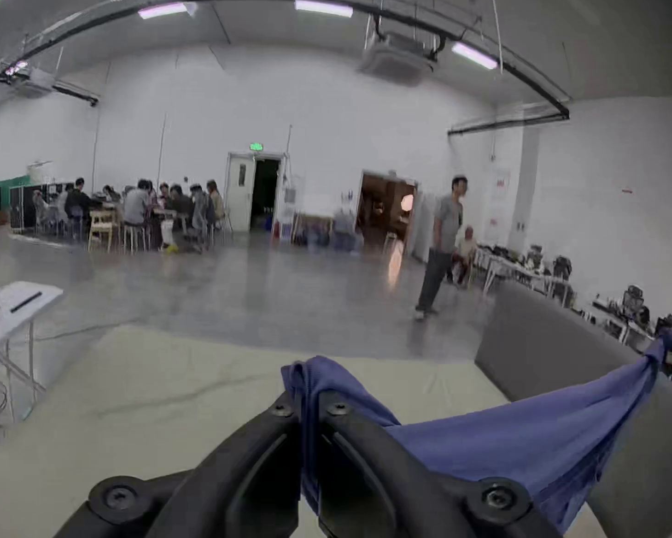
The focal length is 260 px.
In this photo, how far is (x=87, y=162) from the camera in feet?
16.04

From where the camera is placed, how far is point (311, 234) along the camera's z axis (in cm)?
609.7

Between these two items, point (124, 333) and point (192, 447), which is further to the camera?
point (124, 333)

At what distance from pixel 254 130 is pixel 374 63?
12.799 ft

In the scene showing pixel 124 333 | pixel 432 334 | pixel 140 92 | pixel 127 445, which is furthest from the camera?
pixel 140 92

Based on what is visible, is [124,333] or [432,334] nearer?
[124,333]

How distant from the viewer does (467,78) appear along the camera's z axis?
211.44 inches

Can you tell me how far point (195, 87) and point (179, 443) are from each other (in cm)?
763.2

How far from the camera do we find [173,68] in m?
4.76

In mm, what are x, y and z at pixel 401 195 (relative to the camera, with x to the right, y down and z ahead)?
(1930, -2137, 7354)

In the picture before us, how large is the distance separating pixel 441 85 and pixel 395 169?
10.244ft

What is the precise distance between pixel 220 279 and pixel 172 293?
31.26 inches

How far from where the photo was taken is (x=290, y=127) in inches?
233.65

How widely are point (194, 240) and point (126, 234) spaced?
1308 mm

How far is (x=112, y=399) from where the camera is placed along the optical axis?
0.60 meters

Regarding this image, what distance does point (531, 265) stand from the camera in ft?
14.46

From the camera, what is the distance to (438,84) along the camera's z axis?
19.940 feet

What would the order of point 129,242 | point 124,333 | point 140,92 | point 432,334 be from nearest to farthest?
point 124,333 → point 432,334 → point 129,242 → point 140,92

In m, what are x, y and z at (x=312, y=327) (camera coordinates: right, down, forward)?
(-0.220, 0.574, 2.520)

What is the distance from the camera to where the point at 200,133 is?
5527mm

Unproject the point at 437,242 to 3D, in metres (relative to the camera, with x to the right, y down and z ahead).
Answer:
(1.212, -0.320, 2.993)

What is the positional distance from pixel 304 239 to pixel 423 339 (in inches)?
166.82
